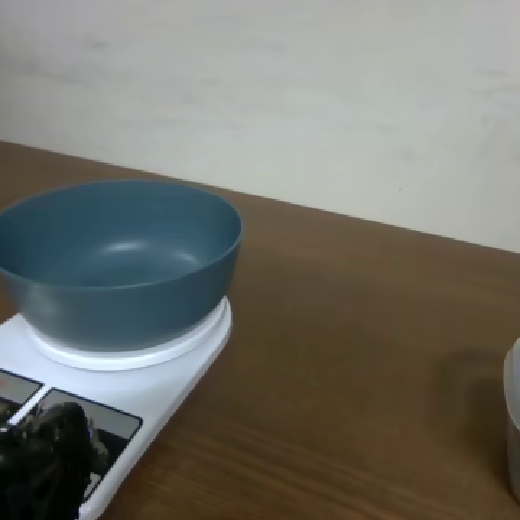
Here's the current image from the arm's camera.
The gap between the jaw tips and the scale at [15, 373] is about 290 mm.
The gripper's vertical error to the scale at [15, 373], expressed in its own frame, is 123 mm down.
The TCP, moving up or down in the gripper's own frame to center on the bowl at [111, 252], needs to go 87 mm down.
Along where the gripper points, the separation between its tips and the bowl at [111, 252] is 288 mm.
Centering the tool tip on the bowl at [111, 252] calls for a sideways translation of 176 mm to the left.
